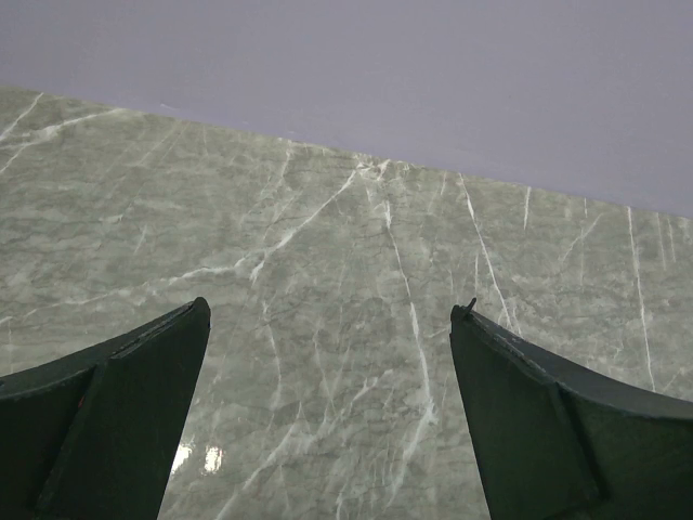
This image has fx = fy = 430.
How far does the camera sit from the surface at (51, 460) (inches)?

2.8

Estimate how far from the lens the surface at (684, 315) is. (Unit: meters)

0.472

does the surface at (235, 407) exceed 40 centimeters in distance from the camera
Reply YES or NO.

NO.

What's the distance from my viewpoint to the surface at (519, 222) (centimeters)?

46.8

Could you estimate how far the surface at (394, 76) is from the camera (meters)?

0.382

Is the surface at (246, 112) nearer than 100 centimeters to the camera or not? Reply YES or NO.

YES.

